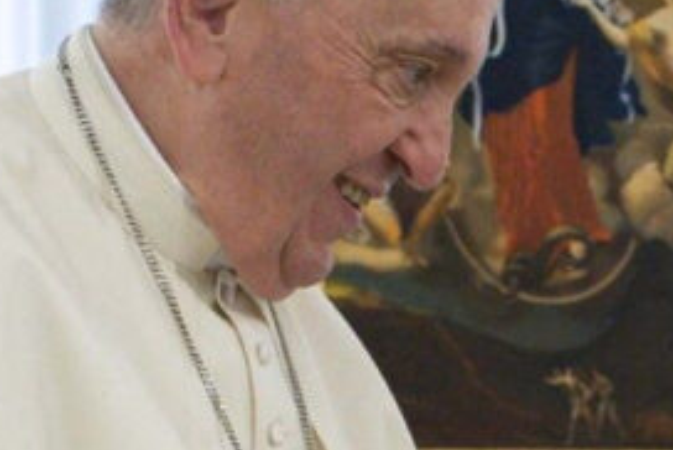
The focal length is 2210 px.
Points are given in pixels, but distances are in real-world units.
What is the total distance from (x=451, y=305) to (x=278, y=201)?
10.2 feet

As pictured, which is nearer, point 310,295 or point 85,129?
point 85,129

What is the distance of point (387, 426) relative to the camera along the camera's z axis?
9.02 feet

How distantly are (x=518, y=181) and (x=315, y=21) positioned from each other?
3.21 meters

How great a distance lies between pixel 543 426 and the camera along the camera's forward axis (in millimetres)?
5425

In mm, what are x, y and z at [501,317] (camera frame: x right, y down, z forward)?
(405, 229, 5429)

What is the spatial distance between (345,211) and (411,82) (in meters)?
0.16

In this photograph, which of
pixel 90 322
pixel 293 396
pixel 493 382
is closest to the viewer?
pixel 90 322

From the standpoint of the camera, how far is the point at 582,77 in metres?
5.47

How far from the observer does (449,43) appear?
229 cm

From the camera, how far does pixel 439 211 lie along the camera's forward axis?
539 cm

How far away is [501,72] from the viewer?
5.42 metres

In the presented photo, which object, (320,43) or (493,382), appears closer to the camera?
(320,43)

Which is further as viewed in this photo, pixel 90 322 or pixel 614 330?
pixel 614 330

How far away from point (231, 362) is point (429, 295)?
2.94 meters

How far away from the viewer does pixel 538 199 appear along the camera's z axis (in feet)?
17.9

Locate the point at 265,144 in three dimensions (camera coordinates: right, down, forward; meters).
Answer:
(-0.07, -0.08, 2.29)

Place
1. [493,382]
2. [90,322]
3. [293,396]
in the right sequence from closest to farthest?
[90,322], [293,396], [493,382]

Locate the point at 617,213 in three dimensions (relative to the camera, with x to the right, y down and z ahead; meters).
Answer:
(0.70, -0.03, 5.50)

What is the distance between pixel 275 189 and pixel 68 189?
0.70ft

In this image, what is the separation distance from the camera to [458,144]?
5413 millimetres

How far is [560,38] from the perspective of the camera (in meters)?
5.45

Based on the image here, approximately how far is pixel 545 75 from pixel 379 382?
275cm
